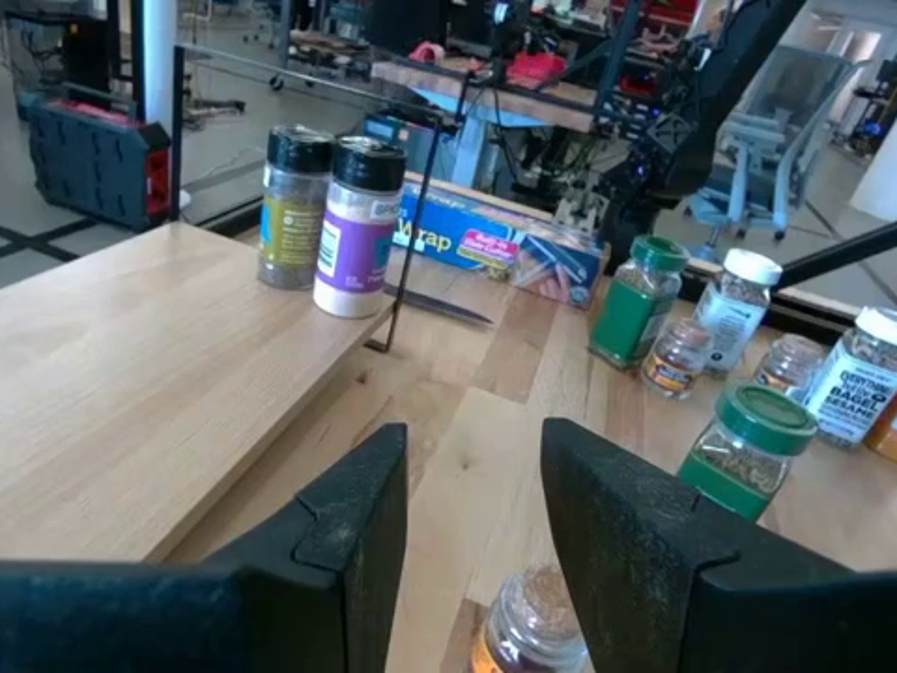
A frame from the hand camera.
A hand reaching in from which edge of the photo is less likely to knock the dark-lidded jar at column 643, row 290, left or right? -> left
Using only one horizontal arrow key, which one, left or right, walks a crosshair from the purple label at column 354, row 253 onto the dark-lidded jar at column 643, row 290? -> right
